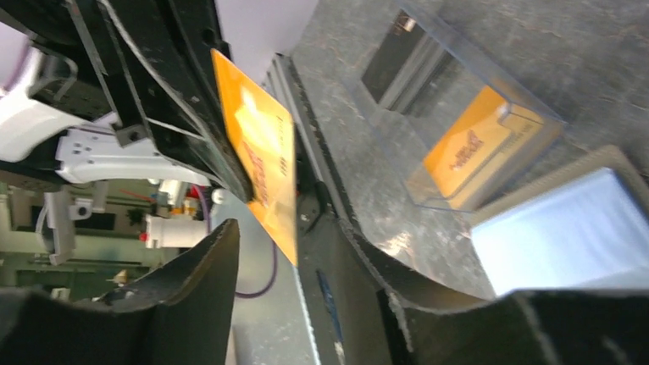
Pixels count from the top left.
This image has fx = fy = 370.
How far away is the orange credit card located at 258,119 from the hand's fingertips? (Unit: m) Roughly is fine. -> approx. 0.04 m
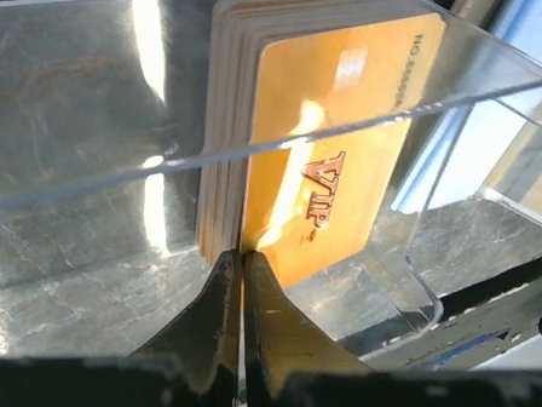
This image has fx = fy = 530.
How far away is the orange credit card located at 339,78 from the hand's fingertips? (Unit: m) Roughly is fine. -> approx. 0.06 m
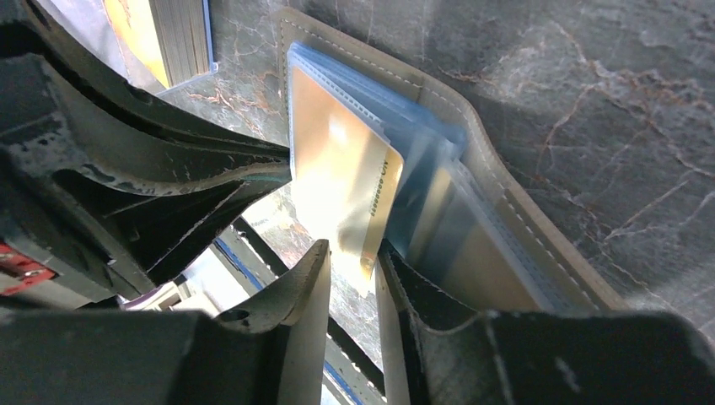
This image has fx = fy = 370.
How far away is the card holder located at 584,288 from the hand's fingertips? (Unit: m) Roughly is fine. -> approx. 0.08 m
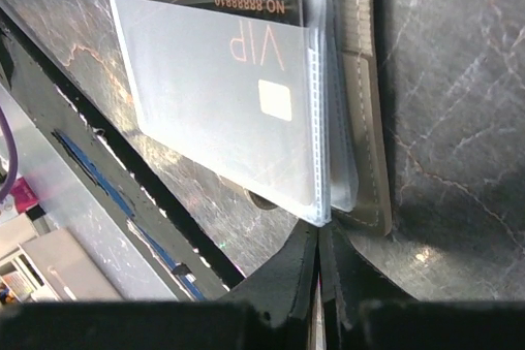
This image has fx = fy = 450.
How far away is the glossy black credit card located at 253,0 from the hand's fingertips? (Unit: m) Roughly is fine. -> approx. 0.08 m
